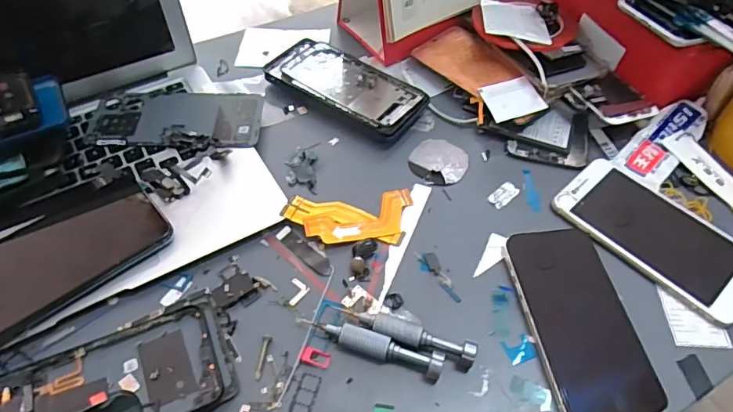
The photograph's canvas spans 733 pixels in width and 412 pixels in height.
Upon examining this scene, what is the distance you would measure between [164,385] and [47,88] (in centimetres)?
28.3

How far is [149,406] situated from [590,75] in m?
0.467

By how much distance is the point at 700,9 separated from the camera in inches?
17.59

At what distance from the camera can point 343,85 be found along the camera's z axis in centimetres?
49.6

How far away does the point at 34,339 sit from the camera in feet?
1.144

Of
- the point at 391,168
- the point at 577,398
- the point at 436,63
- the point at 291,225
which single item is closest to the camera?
the point at 577,398

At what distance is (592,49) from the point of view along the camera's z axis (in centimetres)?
52.6

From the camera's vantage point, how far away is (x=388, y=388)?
1.100 feet

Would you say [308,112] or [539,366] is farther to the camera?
[308,112]

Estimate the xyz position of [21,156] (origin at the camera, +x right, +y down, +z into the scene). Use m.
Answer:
(-0.284, -0.041, 0.409)

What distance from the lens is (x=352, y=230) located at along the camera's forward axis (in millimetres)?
406

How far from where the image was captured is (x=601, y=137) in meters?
0.481

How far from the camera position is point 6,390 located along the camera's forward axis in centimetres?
32.1

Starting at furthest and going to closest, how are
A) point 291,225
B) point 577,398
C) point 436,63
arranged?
point 436,63, point 291,225, point 577,398

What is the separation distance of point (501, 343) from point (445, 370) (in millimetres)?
46

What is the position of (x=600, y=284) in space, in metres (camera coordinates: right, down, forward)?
(0.177, 0.060, 0.377)

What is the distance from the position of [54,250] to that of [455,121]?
37.7 centimetres

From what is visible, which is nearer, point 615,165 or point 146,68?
point 615,165

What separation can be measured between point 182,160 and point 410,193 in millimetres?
205

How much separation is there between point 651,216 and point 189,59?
1.506 ft

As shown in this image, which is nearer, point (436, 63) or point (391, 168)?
point (391, 168)

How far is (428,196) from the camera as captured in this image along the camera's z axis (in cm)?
43.6

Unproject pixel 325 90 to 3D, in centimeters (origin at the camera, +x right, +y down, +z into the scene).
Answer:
(-4.1, -11.4, 49.1)
